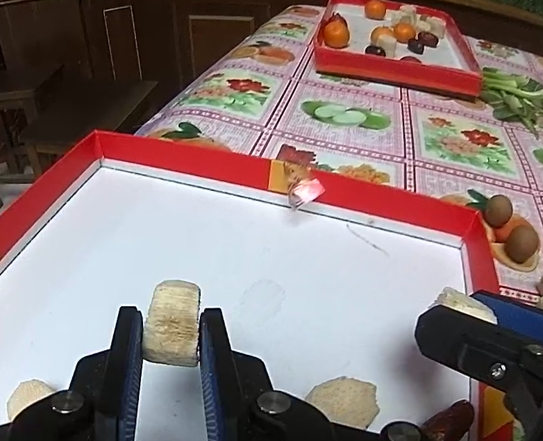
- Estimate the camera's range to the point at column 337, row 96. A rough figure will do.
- I'd say 0.43 m.
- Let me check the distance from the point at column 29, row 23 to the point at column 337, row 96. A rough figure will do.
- It comes to 1.34 m.
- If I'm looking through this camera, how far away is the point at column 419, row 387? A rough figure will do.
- About 0.18 m from the camera.
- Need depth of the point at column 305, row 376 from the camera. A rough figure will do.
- Roughly 0.18 m from the viewpoint.
